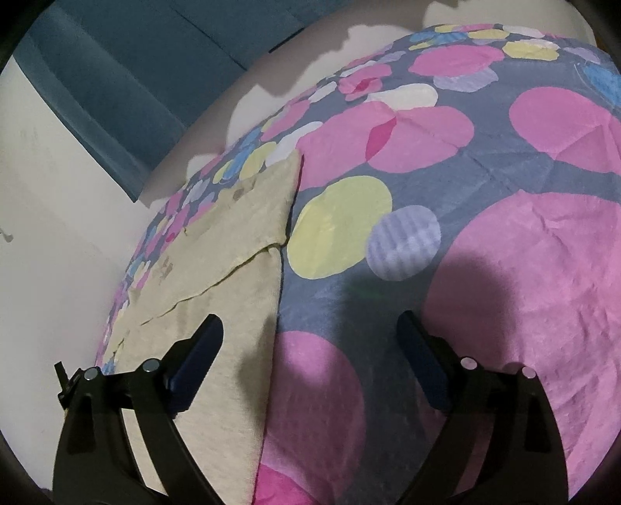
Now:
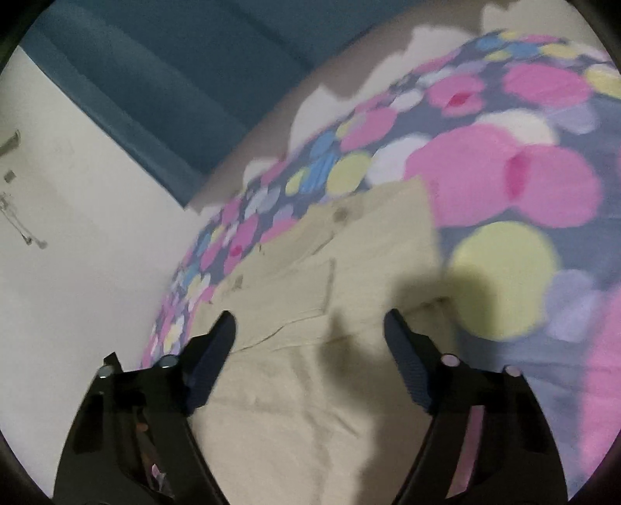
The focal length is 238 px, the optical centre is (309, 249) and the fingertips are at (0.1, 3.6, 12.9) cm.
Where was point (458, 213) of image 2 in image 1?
[316, 177]
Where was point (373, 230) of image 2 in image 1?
[252, 201]
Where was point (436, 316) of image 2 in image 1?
[268, 261]
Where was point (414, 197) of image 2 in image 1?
[287, 169]
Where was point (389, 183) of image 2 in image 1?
[278, 162]
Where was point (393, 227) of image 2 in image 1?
[264, 195]
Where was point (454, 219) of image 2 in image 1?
[312, 182]
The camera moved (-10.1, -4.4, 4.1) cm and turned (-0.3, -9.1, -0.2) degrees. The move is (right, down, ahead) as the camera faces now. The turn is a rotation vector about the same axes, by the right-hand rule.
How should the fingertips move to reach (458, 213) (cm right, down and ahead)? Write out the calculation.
In image 1: (316, 177)
Lens distortion: too large to triangulate
Depth ≈ 20.1 cm
Right of the camera ≈ 14.7 cm
Down from the camera ≈ -3.6 cm
From the fingertips = (right, down, depth) − fingertips = (14.7, -3.6, 20.1) − (0.1, 3.6, 12.9) = (14.6, -7.2, 7.2) cm
Between the fingers? no
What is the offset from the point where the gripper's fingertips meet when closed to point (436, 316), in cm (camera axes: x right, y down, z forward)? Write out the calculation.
In image 1: (268, 261)
Lens distortion: too large to triangulate
Depth ≈ 16.2 cm
Right of the camera ≈ 9.9 cm
Down from the camera ≈ 5.2 cm
From the fingertips = (right, down, depth) − fingertips = (9.9, 5.2, 16.2) − (0.1, 3.6, 12.9) = (9.8, 1.6, 3.3) cm
Between the fingers? no
